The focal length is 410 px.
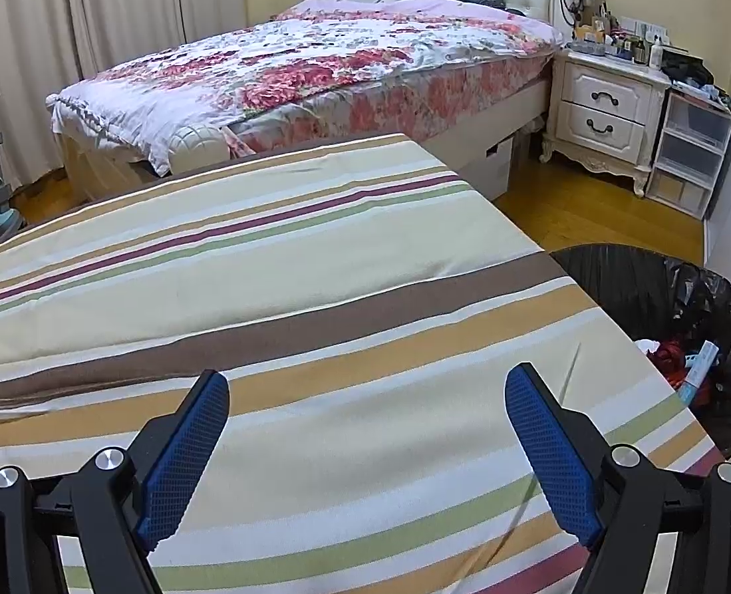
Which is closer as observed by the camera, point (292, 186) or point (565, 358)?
point (565, 358)

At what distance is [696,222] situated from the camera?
1350mm

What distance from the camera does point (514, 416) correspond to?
0.106 metres

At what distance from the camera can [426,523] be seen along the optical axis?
15.0 cm

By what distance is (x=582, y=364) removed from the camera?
199mm

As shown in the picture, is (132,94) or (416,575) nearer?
(416,575)

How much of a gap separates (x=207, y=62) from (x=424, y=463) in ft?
3.932

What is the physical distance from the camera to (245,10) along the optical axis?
100.73 inches

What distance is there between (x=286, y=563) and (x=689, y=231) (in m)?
1.851

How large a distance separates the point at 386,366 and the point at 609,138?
1766mm

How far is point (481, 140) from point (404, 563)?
130.8 centimetres

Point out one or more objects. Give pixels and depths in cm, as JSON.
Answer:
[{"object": "trash bin", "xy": [714, 300], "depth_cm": 30.5}, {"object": "striped tablecloth", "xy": [241, 300], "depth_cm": 25.7}]

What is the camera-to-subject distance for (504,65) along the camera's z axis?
1.128 m

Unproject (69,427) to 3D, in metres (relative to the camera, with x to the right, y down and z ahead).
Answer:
(-0.172, 0.080, 0.184)

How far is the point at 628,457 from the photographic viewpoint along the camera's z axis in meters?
0.068

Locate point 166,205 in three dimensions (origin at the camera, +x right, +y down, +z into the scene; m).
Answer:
(-0.197, -0.087, 0.363)

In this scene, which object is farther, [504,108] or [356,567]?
[504,108]

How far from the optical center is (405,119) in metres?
0.885
